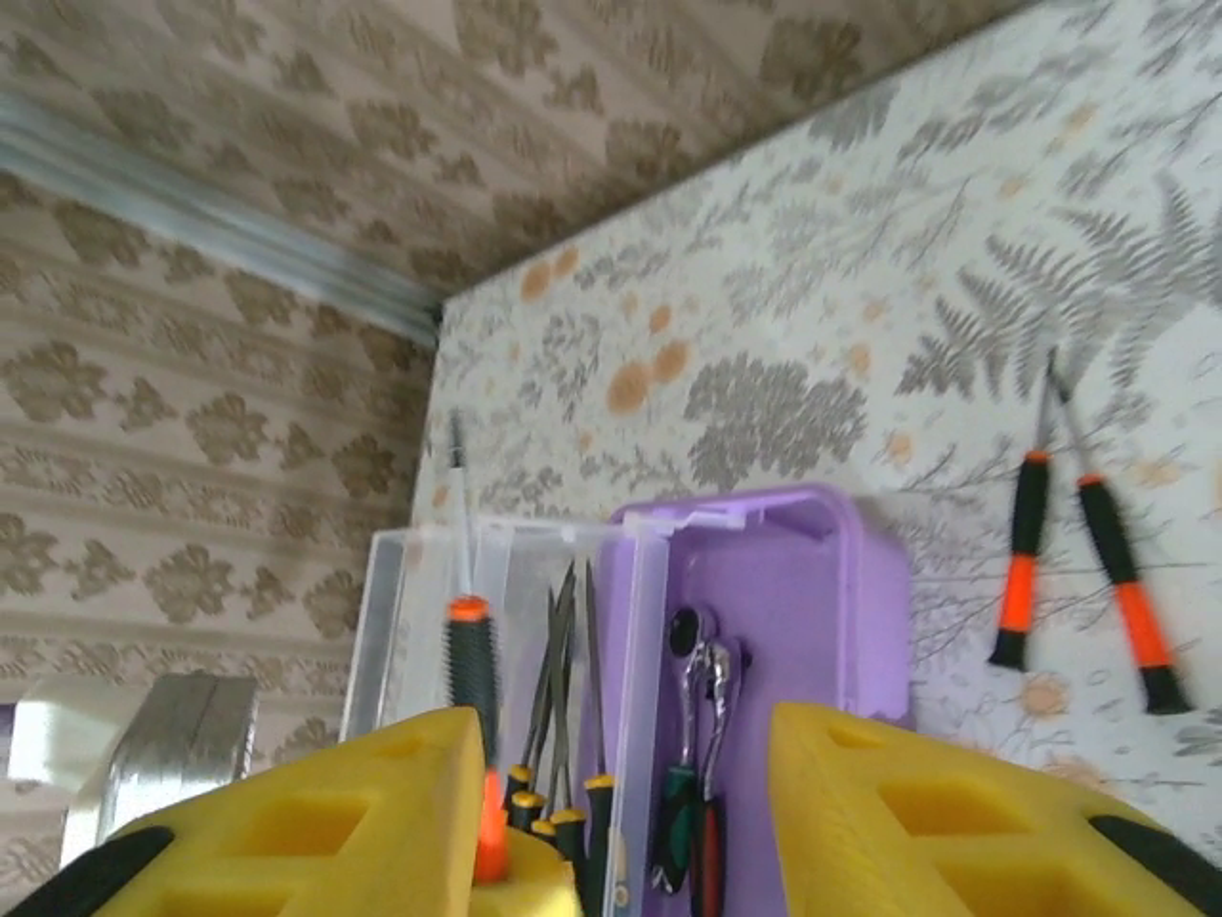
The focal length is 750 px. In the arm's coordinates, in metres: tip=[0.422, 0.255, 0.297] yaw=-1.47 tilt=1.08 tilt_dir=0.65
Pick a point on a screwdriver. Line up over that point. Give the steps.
Screwdriver: pixel (1165, 696)
Where the gripper would land: (1150, 758)
Error right in the image ~ 0.012 m
Error up in the image ~ 0.021 m
Image right, in the arm's axes = (cos(yaw), sin(yaw)) = (cos(-1.47), sin(-1.47)) = (0.101, -0.995)
Image up, in the arm's axes = (-sin(yaw), cos(yaw)) = (0.995, 0.101)
Move = error right * image right + error up * image up = 0.012 * (0.101, -0.995) + 0.021 * (0.995, 0.101) = (0.022, -0.010) m
Goal = tip + move = (0.422, 0.255) + (0.022, -0.010) = (0.444, 0.245) m
Length of the move = sqrt(0.022**2 + (-0.010)**2) = 0.024 m
Lined up already (within 0.02 m)? 0.024 >= 0.02, so no
